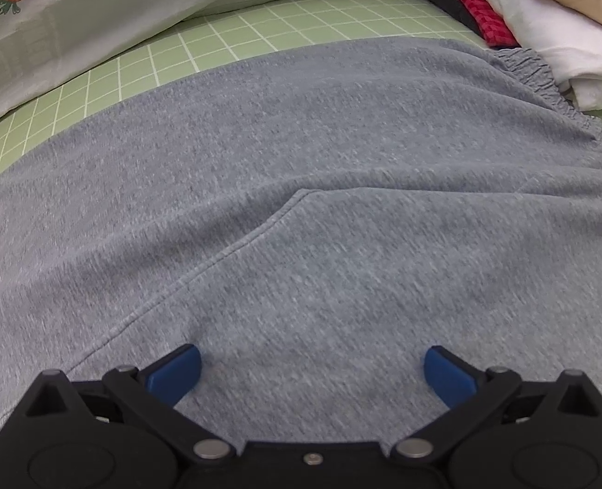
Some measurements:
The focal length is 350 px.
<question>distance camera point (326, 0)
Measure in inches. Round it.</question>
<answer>Approximately 15in.</answer>
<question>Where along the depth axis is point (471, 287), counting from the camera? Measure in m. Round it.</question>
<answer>About 0.15m.</answer>
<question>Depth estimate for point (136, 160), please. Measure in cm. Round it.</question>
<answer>That's 22cm.</answer>
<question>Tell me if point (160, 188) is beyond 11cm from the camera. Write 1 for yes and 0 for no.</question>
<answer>1</answer>
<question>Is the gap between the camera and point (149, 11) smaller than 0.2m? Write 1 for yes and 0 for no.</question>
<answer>0</answer>
